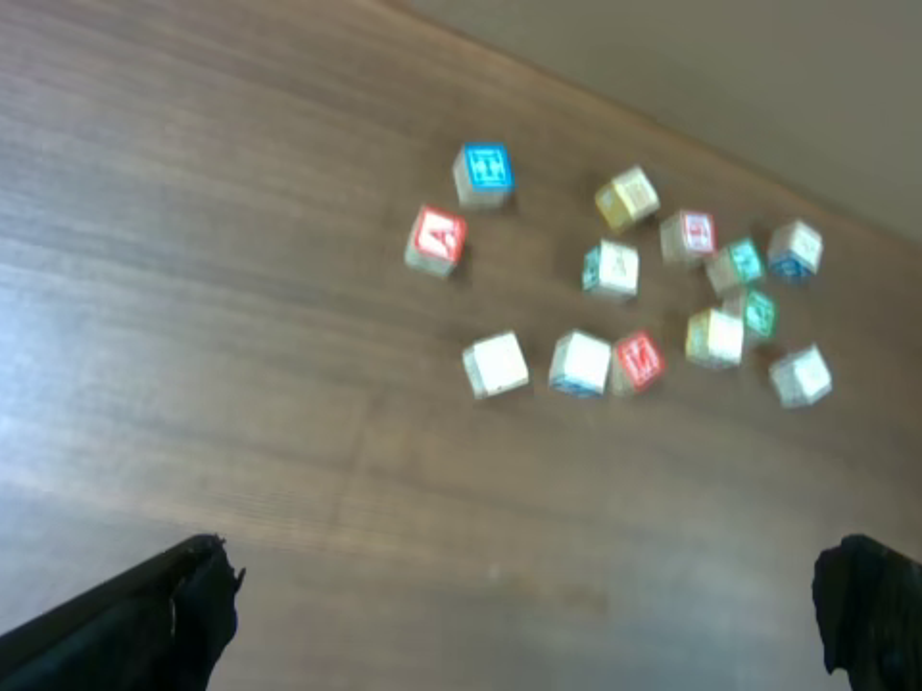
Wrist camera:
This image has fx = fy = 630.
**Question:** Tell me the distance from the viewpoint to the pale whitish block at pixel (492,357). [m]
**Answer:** 0.39 m.

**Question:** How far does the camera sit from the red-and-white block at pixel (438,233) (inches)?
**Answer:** 16 in.

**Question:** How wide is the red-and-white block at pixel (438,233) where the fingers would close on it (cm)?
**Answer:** 3 cm.

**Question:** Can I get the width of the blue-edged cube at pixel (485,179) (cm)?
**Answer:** 4 cm.

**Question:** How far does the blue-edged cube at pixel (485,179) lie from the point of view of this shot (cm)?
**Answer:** 42 cm.

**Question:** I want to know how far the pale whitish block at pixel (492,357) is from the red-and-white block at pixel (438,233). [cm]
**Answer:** 9 cm.

